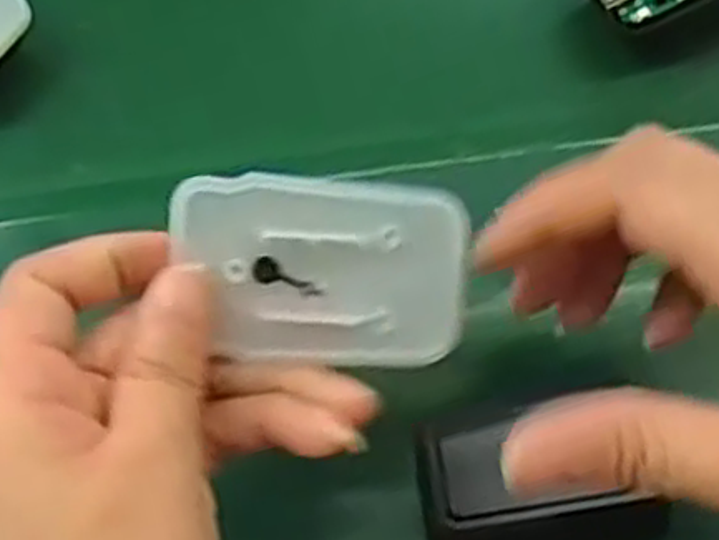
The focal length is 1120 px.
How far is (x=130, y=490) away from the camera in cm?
22.8

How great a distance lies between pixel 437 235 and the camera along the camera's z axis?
0.866 feet

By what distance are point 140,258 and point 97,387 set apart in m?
0.03

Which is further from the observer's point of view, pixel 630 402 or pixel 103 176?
pixel 103 176

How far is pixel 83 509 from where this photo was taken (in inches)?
8.75

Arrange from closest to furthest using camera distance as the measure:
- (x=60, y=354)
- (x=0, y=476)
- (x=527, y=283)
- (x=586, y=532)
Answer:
(x=0, y=476) < (x=60, y=354) < (x=527, y=283) < (x=586, y=532)

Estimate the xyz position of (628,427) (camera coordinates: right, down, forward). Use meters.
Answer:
(0.056, 0.033, 0.236)

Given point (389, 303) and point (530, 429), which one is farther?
point (389, 303)

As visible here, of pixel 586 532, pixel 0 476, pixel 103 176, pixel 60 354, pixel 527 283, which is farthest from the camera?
pixel 103 176

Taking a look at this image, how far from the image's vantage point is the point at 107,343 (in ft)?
0.86

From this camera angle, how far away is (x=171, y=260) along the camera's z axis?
0.861ft

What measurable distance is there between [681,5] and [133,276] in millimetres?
209

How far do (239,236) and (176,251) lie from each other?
15mm

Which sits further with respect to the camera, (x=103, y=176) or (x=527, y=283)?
(x=103, y=176)

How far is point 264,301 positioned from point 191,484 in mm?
49

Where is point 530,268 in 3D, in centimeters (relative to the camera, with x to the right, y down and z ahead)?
(4.3, 0.0, 28.1)

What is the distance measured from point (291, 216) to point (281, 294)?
0.02 m

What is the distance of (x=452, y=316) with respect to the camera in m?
0.27

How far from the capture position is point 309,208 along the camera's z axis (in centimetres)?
26.2

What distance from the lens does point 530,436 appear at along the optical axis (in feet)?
0.78

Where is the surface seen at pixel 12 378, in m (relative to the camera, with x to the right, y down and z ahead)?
(-0.073, 0.023, 0.234)

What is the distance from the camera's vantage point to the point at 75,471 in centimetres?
22.6

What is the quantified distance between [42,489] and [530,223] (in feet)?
0.40
